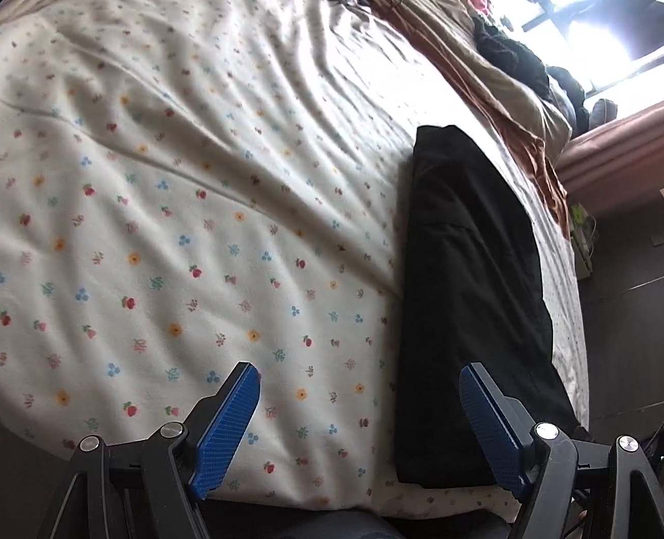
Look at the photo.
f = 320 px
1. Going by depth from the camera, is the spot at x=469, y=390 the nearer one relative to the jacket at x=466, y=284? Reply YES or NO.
YES
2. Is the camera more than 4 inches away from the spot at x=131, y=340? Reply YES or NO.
YES
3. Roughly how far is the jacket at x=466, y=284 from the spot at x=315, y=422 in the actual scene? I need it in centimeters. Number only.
16.8
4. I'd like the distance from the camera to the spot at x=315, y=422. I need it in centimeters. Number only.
18.2
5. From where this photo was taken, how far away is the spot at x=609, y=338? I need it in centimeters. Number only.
113.9
